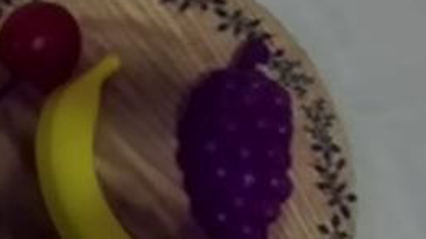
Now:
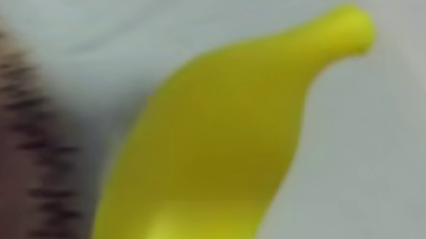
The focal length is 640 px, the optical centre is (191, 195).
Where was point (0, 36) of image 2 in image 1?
[310, 82]
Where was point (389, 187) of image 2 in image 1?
out of view
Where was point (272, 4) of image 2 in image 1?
out of view
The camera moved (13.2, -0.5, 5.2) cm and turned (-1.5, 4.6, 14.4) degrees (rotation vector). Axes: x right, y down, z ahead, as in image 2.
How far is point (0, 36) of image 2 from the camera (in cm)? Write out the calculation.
Same point in image 1: (310, 82)
Lens distortion: too large to triangulate
Estimated depth ≈ 34.1 cm
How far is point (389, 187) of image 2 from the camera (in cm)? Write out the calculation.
Same point in image 1: out of view, so can't triangulate
Estimated depth ≈ 42.4 cm
